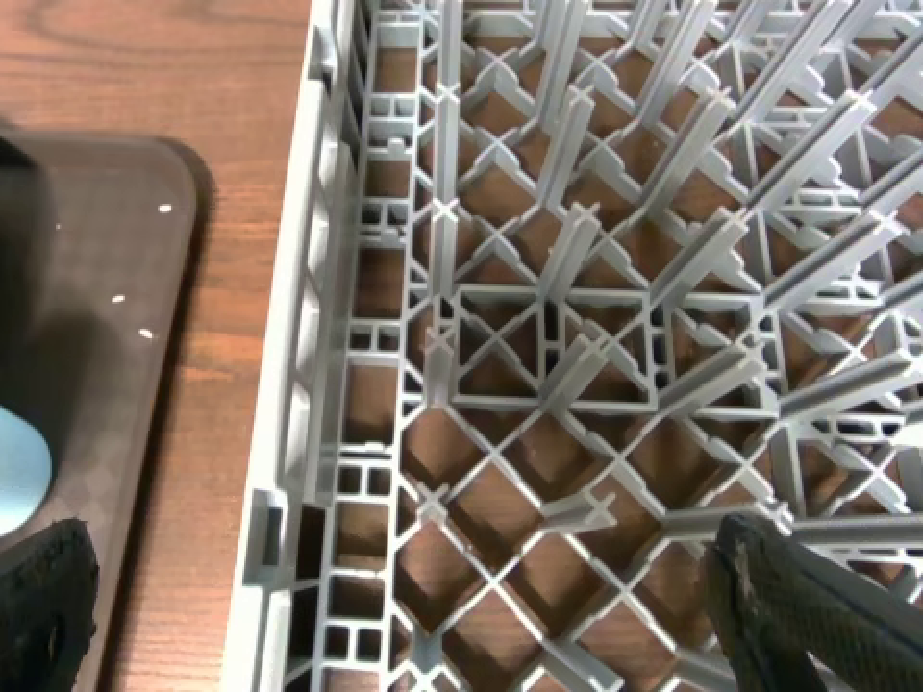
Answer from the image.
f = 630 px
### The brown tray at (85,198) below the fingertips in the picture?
No.

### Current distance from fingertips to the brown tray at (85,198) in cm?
My estimate: 32.6 centimeters.

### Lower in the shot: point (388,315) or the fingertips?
In the shot, the fingertips appear lower than point (388,315).

